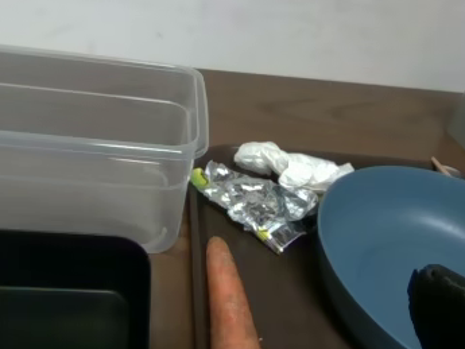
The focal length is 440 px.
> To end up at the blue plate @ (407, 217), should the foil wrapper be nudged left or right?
Right
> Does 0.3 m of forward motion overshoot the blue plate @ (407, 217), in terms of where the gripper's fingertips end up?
Yes
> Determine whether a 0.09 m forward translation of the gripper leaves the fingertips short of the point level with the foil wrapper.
Yes
